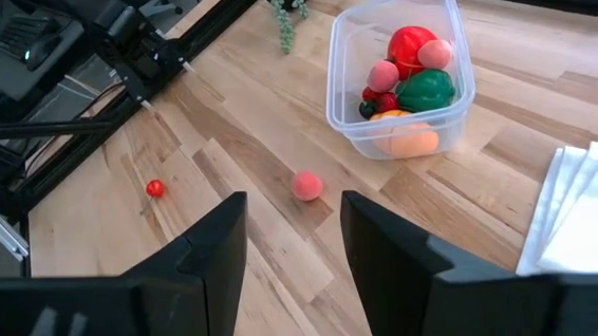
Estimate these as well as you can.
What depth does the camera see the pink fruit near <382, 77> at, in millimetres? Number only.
366
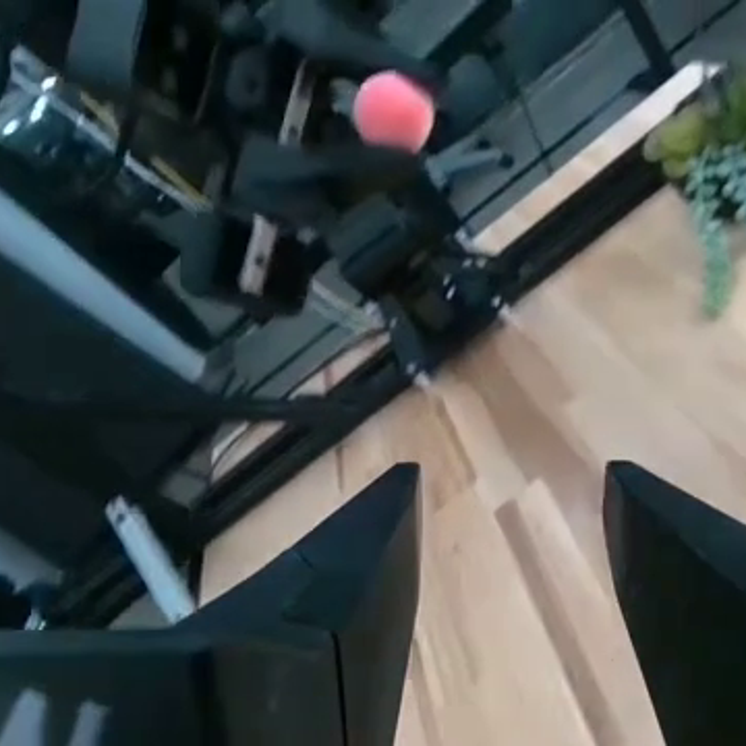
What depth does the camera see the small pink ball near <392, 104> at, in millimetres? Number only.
293
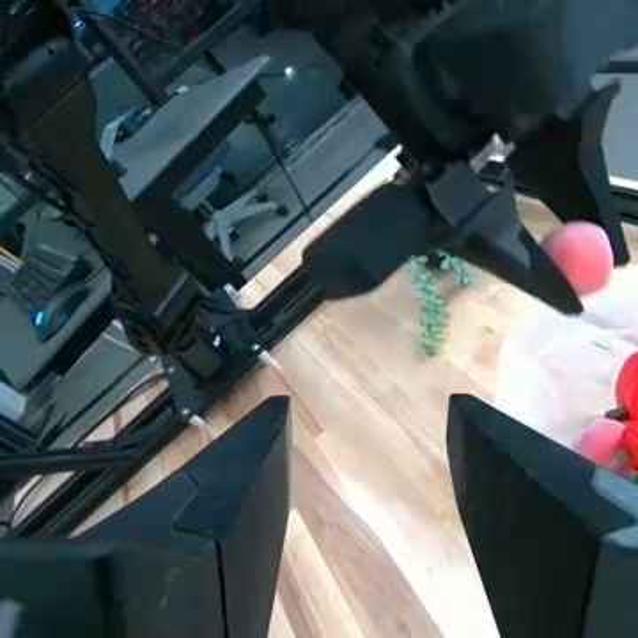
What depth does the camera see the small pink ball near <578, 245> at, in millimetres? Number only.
250
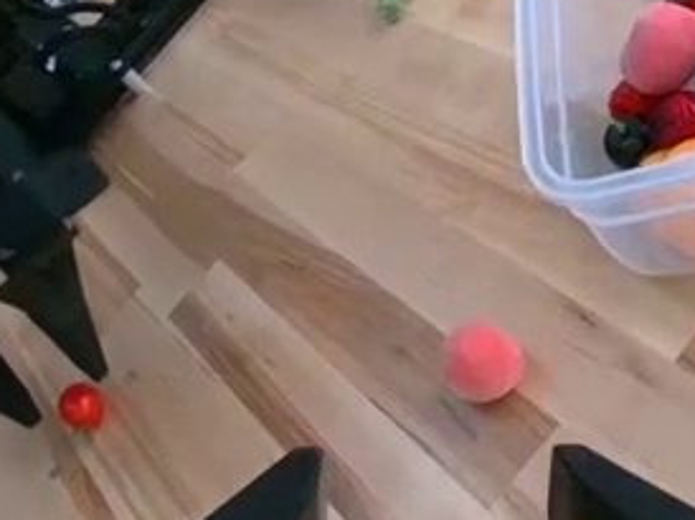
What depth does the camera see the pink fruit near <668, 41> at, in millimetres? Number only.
319
